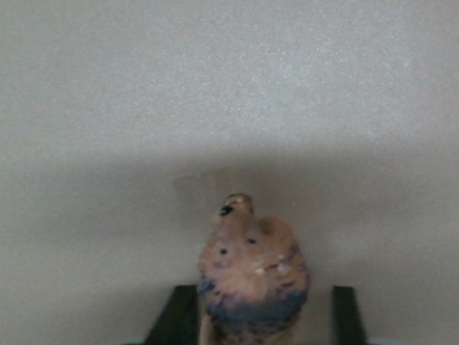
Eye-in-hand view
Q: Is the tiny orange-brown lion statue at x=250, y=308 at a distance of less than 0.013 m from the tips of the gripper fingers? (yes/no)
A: no
